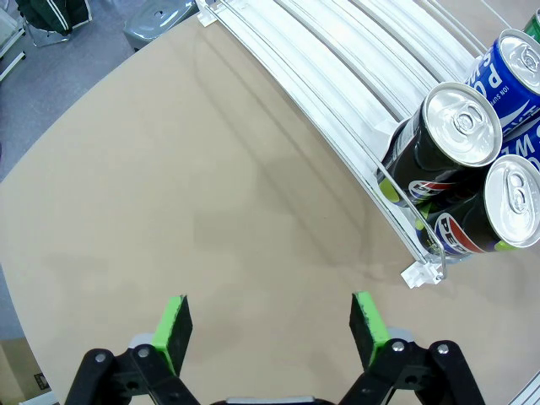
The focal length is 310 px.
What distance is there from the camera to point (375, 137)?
25.9 centimetres

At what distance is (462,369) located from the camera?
74 mm

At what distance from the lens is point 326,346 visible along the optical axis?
0.240 metres

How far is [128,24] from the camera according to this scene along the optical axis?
95.1cm

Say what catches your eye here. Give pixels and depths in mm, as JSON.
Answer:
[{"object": "dispenser rail", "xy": [337, 76], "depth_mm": 276}]

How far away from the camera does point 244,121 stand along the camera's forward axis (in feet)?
0.937

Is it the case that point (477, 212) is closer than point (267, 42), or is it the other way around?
point (477, 212)

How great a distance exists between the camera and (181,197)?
0.279 meters

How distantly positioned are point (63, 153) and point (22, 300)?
19.9cm

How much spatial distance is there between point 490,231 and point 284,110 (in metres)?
0.212

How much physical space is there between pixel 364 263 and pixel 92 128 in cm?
32.9

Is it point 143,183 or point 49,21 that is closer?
point 143,183

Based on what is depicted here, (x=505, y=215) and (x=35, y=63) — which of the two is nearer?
(x=505, y=215)

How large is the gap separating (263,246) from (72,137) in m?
0.269

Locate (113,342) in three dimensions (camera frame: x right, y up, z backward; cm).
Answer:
(-16.2, -14.2, -26.1)

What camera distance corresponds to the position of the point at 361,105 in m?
0.267

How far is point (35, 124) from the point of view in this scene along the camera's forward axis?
55.37 inches

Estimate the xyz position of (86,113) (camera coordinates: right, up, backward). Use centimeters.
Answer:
(-22.9, 11.3, -31.5)
